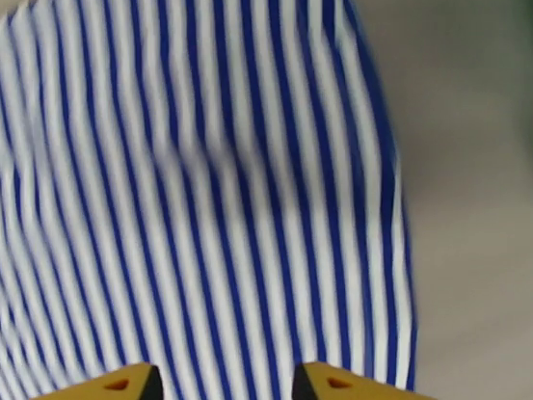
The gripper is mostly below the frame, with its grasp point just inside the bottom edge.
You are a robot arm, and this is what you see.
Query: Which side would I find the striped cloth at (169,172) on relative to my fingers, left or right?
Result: left
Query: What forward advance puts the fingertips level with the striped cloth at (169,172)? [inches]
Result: 2.5 inches
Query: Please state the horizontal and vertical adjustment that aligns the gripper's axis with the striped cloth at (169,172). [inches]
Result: left 1.0 inches, up 1.0 inches
